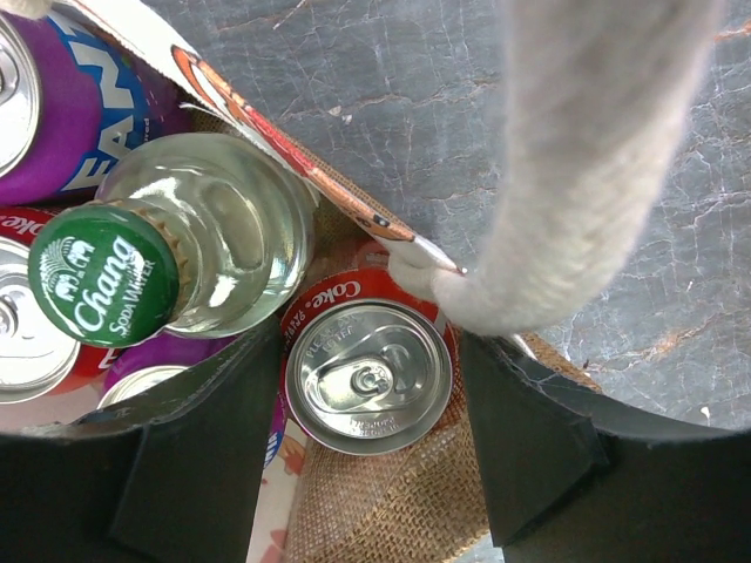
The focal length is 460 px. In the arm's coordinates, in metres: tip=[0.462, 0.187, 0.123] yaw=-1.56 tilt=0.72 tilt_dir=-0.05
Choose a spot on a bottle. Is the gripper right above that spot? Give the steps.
Bottle: at (191, 243)
Where the gripper would land: (369, 334)
Gap right in the picture ≈ -0.039 m
Gap up in the picture ≈ 0.033 m
Picture right, in the arm's axes = (cos(yaw), sin(yaw)) = (cos(-1.56), sin(-1.56)) = (0.011, -1.000)
Picture up, in the arm's axes = (-sin(yaw), cos(yaw)) = (1.000, 0.011)
Move = gap right × picture right + gap up × picture up = -0.039 × (0.011, -1.000) + 0.033 × (1.000, 0.011) = (0.033, 0.039) m
New position = tip + move = (0.462, 0.187) + (0.033, 0.039) = (0.495, 0.226) m
Length of the move = √(0.033² + 0.039²) = 0.051 m
Lined up (within 0.02 m)? 0.051 ≥ 0.02, so no
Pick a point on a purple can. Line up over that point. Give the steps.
Purple can: at (82, 102)
Where the gripper would land: (369, 334)
Gap right in the picture ≈ -0.083 m
Gap up in the picture ≈ 0.071 m
Picture right, in the arm's axes = (cos(yaw), sin(yaw)) = (cos(-1.56), sin(-1.56)) = (0.011, -1.000)
Picture up, in the arm's axes = (-sin(yaw), cos(yaw)) = (1.000, 0.011)
Move = gap right × picture right + gap up × picture up = -0.083 × (0.011, -1.000) + 0.071 × (1.000, 0.011) = (0.070, 0.084) m
New position = tip + move = (0.462, 0.187) + (0.070, 0.084) = (0.532, 0.271) m
Length of the move = √(0.070² + 0.084²) = 0.109 m
Lined up already (within 0.02 m)? 0.109 ≥ 0.02, so no
